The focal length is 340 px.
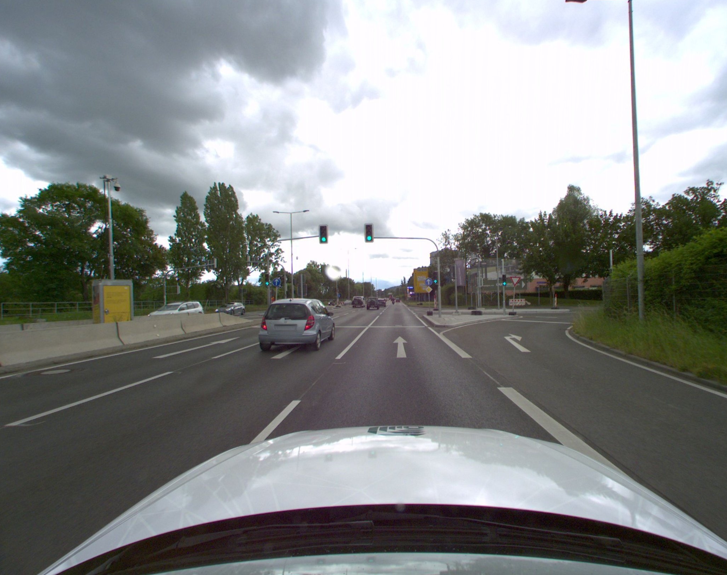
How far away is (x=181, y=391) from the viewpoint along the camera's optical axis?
6119 mm

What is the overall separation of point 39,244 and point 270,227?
4315 cm

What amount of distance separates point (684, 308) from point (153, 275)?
177 ft

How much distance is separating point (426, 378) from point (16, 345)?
959 centimetres

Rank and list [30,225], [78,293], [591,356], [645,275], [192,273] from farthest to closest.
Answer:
[192,273], [78,293], [30,225], [645,275], [591,356]

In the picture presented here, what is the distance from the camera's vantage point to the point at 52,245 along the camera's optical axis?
34768mm

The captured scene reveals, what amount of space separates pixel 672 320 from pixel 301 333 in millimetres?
9186

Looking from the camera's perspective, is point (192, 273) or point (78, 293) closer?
point (78, 293)

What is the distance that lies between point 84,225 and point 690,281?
1844 inches

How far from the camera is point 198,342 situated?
12851 mm

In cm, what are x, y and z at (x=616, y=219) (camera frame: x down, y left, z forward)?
(-866, -3266, 4174)

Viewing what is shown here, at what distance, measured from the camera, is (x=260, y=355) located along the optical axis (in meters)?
9.79

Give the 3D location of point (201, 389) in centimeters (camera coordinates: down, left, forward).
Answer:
(176, 278, 616)

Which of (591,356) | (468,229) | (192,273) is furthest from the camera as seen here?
(468,229)

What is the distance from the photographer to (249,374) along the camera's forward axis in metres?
7.33

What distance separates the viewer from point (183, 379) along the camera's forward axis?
276 inches

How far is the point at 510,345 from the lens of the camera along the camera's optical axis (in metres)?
10.4

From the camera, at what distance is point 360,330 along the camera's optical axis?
16.3 metres

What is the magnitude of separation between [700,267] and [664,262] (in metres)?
1.51

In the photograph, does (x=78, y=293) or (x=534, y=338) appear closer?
(x=534, y=338)

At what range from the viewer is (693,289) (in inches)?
356

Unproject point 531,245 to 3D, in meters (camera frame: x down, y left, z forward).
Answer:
(-5.72, -23.31, 45.64)

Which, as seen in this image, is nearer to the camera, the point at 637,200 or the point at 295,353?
the point at 295,353
